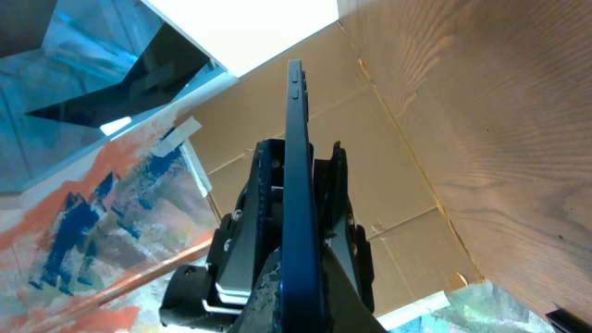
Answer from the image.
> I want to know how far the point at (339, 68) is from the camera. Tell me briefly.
About 33.5 in from the camera.
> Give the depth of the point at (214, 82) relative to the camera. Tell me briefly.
The point at (214, 82) sits about 34.4 in away.
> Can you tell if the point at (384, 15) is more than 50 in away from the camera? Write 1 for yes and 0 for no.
0
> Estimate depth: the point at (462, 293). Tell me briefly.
It's roughly 31.7 in from the lens.
